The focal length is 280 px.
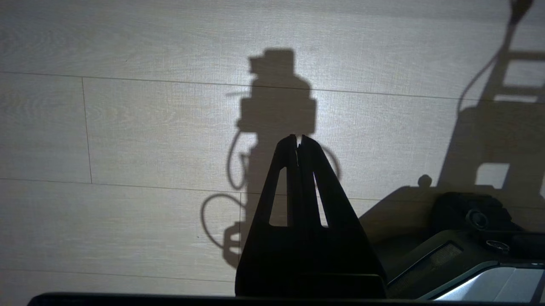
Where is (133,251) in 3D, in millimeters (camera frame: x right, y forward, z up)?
(-285, 563, -195)

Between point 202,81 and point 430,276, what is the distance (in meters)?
0.437

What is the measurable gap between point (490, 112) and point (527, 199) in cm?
19.1

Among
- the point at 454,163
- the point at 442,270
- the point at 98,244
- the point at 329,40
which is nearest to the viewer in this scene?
the point at 442,270

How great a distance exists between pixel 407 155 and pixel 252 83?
0.309 meters

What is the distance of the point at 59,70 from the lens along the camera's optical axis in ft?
1.576

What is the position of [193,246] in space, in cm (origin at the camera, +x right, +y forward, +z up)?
(-15.9, 55.6, -18.0)

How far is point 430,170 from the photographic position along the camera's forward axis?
20.23 inches

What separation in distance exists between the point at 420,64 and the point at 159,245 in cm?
59.3

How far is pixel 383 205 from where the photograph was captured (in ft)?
1.740

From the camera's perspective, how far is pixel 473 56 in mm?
469

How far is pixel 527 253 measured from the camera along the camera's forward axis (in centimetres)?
30.9

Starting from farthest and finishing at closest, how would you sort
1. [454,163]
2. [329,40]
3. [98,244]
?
[98,244], [454,163], [329,40]

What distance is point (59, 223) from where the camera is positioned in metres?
0.552

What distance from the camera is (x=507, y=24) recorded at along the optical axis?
457 millimetres

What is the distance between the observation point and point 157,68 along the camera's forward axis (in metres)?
0.477

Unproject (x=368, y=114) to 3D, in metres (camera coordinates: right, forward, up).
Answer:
(0.169, 0.493, 0.074)

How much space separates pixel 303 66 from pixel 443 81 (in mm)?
244

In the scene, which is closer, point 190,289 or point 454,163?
point 454,163

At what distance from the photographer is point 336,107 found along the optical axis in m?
0.490

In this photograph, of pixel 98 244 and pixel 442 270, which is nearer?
pixel 442 270

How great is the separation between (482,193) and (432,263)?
289mm

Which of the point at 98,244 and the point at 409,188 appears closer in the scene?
the point at 409,188
